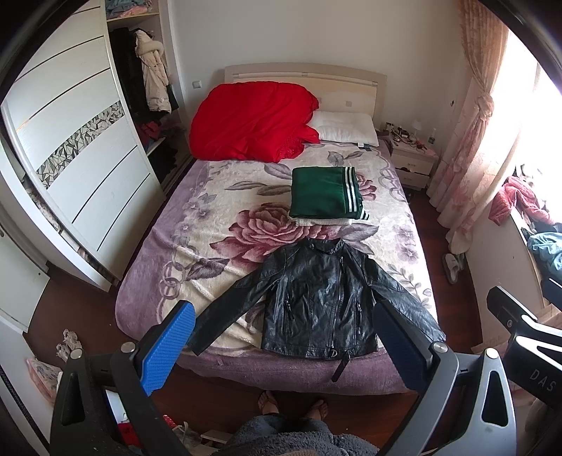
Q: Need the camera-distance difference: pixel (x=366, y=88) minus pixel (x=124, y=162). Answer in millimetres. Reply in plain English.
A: It's 177 mm farther away.
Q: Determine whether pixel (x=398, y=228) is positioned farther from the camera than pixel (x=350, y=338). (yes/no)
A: yes
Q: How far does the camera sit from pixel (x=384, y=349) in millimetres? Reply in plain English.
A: Approximately 591 mm.
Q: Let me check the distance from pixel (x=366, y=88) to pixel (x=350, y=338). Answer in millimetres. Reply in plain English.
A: Just about 1743 mm.
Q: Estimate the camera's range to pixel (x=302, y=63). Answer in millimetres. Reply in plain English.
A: I'd estimate 1278 mm.
